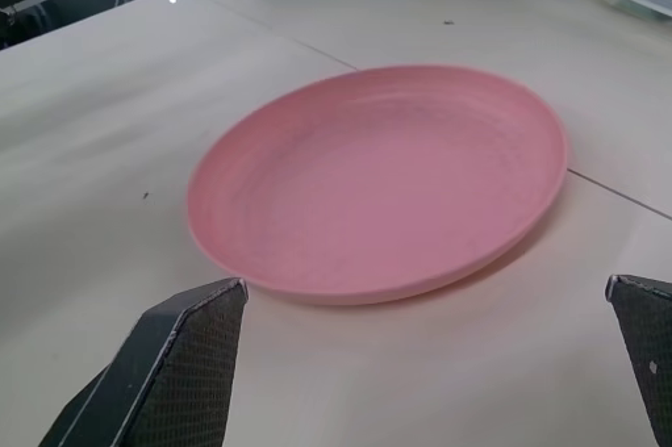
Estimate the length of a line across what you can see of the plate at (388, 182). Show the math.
Physical size ~ 19.3 cm
Opposite edges: (192, 231), (566, 138)
Size in pixels = sqrt((566 - 192)**2 + (231 - 138)**2) = 385 px
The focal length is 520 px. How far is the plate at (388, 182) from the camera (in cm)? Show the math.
Depth = focal length * physical size / size in pixels = 520 * 19.3 / 385 = 26.1 cm
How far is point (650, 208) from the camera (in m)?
0.248
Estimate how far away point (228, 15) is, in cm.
58.1
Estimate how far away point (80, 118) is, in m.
0.440
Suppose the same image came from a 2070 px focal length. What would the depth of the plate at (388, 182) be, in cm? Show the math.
Depth = focal length * physical size / size in pixels = 2070 * 19.3 / 385 = 103.8 cm
